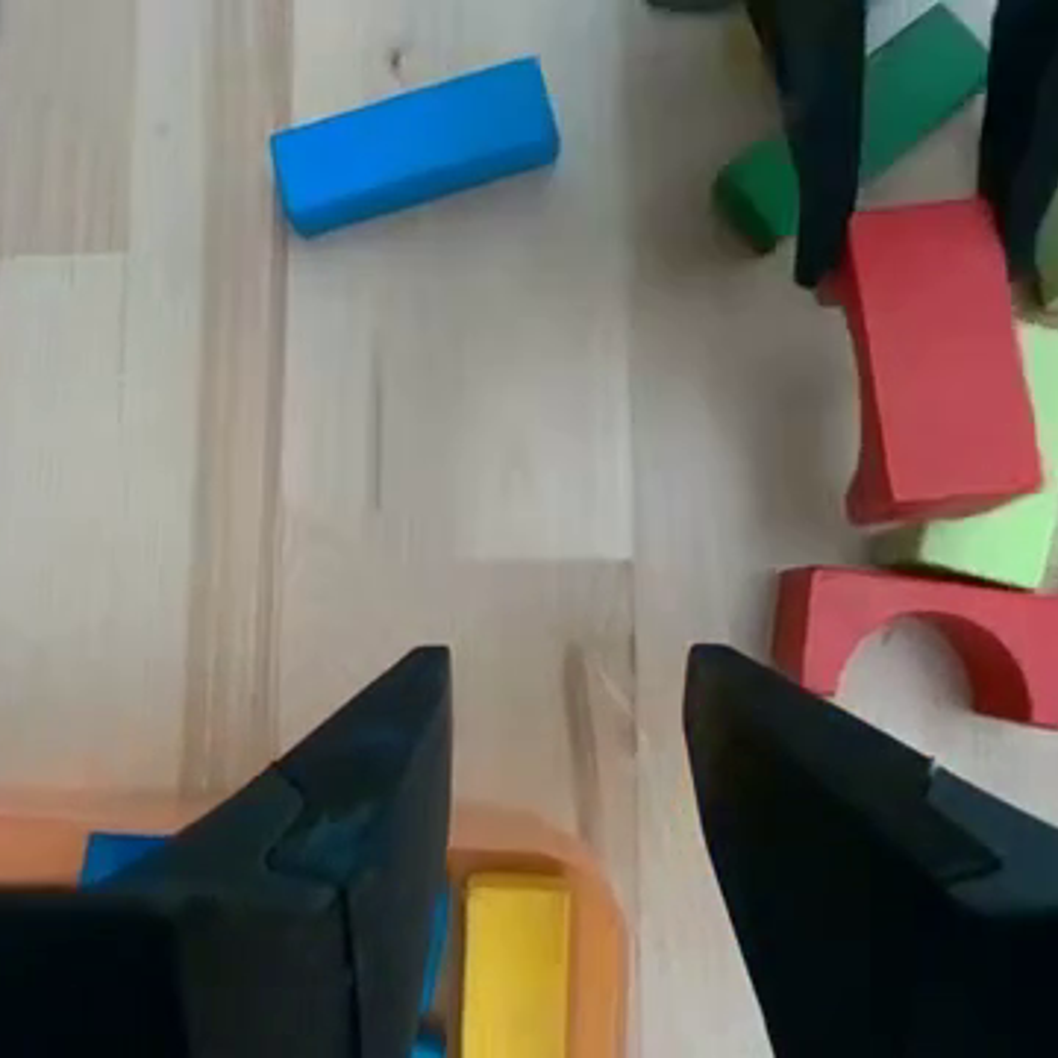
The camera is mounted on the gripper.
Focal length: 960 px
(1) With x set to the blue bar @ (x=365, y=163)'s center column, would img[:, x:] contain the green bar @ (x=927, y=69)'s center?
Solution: yes
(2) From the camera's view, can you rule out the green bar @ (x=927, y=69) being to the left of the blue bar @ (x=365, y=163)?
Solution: yes
